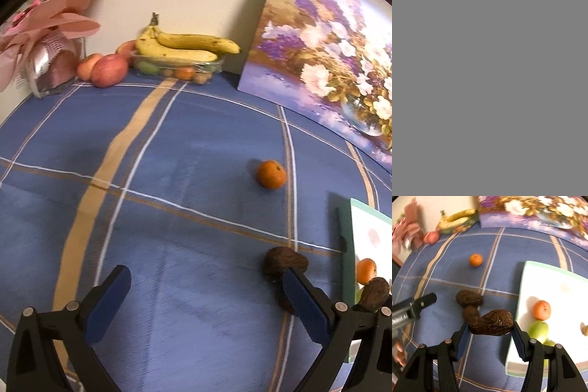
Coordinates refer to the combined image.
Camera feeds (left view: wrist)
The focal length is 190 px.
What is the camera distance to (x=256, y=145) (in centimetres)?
24.7

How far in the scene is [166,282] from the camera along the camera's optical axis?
0.150 m

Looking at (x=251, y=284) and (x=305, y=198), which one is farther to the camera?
(x=305, y=198)

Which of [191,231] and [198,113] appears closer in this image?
[191,231]

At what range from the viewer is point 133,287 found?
14.3 cm

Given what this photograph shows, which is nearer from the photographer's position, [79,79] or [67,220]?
[67,220]

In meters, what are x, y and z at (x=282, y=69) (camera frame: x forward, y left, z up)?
(0.272, -0.165, 0.256)

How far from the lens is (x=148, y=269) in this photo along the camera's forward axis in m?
0.153

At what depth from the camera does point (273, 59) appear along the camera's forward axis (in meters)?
0.264

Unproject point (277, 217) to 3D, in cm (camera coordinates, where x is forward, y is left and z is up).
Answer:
(19.8, -9.4, -2.4)

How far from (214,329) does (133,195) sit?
15.3 centimetres

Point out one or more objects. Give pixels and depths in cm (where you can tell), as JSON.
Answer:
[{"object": "brown fruit", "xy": [284, 262], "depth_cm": 14.3}, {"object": "white tray", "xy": [346, 240], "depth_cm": 18.0}, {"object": "painting", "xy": [338, 66]}, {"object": "worktop", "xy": [172, 168], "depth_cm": 20.9}, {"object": "banana dish", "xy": [185, 49]}]

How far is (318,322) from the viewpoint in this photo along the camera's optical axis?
5.5 cm

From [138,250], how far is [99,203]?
0.217ft

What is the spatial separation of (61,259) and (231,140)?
0.251 meters

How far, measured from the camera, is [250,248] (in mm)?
175

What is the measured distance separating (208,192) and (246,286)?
0.343 ft

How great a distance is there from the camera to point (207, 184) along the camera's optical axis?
0.204 m
